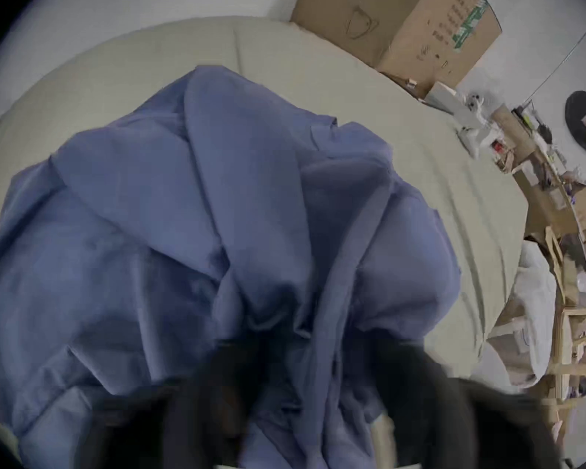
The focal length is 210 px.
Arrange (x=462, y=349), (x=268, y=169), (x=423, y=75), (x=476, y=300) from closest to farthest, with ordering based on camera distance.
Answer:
1. (x=268, y=169)
2. (x=462, y=349)
3. (x=476, y=300)
4. (x=423, y=75)

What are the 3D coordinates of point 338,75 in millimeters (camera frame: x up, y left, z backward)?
(296, -74, -311)

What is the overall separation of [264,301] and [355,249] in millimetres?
46

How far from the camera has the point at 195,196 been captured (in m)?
0.102

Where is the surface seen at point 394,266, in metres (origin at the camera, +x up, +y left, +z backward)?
(-0.014, -0.044, -0.083)

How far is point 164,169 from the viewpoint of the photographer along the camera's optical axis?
0.345 ft

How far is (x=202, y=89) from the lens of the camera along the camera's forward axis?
127 millimetres

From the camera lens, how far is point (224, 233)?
95 mm

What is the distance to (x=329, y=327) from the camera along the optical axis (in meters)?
0.073

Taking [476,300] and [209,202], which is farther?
[476,300]

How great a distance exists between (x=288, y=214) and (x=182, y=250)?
55 mm

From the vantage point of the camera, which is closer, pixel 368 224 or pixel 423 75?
pixel 368 224

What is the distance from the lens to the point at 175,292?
0.312 feet

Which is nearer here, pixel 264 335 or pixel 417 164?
pixel 264 335

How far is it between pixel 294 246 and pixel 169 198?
0.071 metres

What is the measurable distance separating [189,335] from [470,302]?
0.803 ft

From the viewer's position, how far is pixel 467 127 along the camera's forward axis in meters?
0.393

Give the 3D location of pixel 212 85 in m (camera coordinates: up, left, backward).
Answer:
(0.115, 0.065, -0.130)

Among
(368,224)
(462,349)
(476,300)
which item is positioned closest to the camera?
(368,224)

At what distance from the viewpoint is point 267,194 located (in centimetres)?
10.4

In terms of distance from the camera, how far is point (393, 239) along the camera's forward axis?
0.278ft

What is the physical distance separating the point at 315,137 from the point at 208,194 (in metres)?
0.109

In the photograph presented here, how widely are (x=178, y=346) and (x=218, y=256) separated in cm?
5.0
